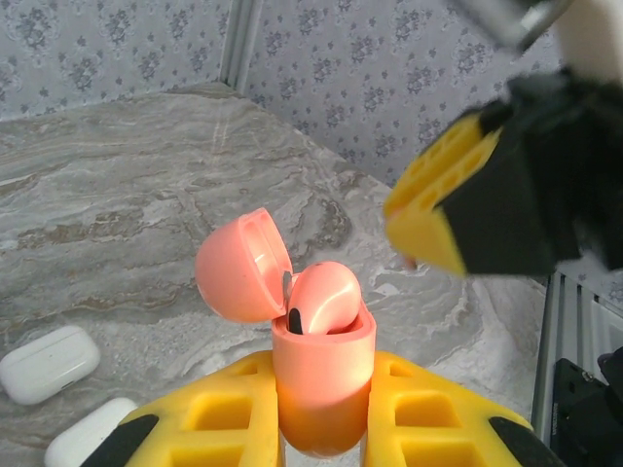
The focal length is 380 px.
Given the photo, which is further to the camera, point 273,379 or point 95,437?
point 95,437

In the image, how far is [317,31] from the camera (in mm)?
690

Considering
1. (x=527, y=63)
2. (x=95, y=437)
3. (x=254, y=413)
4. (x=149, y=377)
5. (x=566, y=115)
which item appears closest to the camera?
(x=254, y=413)

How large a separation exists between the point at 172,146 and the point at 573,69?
51.5 cm

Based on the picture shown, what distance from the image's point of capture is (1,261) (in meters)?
0.34

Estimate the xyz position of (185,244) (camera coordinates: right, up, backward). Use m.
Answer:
(-0.146, -0.012, -0.426)

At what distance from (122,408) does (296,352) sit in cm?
26.3

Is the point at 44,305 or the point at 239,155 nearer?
the point at 44,305

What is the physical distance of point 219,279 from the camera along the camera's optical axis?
0.230 feet

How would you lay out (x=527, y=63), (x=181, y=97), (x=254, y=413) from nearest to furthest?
(x=254, y=413) < (x=527, y=63) < (x=181, y=97)

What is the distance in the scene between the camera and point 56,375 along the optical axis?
0.27 meters

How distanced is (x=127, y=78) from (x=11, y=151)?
24.0 centimetres

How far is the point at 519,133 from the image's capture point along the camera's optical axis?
137mm

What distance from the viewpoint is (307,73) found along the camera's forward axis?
73.7cm

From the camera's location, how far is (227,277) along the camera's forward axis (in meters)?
0.07

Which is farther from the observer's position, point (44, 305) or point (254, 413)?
point (44, 305)

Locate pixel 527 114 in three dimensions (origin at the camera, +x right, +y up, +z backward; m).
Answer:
(0.080, 0.046, -0.144)

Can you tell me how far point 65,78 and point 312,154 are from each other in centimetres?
38.2

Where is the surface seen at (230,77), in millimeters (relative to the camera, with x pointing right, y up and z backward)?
(-181, 331, -802)

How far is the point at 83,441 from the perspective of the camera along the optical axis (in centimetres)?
24.8

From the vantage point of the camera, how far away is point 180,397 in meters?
0.07

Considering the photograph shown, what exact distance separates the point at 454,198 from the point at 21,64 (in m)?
0.58
